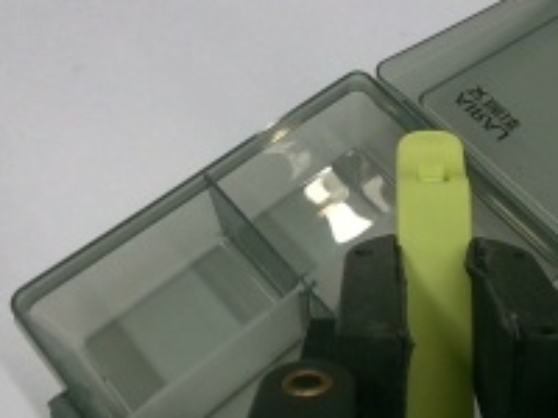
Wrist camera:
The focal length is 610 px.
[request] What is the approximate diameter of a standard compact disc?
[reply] A standard compact disc is approximately 12 centimetres in diameter.
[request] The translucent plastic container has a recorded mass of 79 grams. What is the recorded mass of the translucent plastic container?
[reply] 79 grams
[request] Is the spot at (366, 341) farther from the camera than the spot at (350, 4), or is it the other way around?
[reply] spot at (350, 4)
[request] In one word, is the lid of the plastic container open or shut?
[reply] Open
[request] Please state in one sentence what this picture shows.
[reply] A gripper with dark jaws holds a yellow-green object over a translucent grey plastic case with compartments.
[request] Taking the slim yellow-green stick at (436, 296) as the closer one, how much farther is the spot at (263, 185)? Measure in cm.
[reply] 12.8
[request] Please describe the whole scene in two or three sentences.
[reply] A translucent grey plastic container with dividers rests on a pale, plain surface, with its lid extending towards the upper right. In the foreground, the black jaws of a gripper hold a flat yellow-green object. Bright reflections are visible inside the container.
